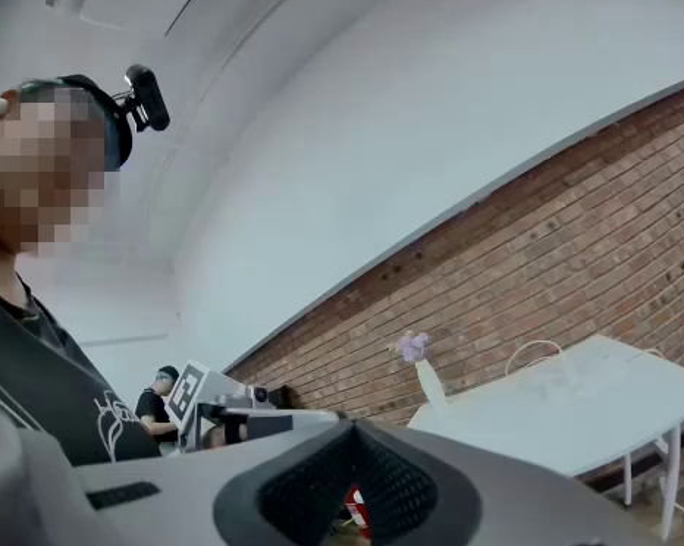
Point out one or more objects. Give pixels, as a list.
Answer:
- power strip (568, 372)

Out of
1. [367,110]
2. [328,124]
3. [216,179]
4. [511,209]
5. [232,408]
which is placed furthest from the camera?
[216,179]

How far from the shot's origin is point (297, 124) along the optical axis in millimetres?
1387

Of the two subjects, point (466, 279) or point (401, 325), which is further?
point (401, 325)

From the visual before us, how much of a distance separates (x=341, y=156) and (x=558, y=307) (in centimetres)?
120.6

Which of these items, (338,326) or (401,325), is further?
(338,326)

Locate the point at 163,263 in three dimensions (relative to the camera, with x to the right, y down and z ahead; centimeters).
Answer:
(-244.7, -21.4, 264.4)

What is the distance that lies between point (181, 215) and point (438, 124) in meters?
2.631

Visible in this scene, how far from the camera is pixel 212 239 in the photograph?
1.937 meters

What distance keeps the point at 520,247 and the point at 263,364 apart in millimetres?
1780

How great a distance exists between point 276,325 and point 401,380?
0.792 meters

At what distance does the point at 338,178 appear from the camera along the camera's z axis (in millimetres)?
1126

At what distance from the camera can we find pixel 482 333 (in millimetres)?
789

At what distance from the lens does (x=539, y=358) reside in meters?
0.640

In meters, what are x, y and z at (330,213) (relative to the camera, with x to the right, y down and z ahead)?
(-0.056, -0.302, 1.127)

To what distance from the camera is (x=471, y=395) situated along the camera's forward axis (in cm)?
71.8

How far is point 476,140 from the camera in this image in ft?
2.483

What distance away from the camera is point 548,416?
34.4 cm
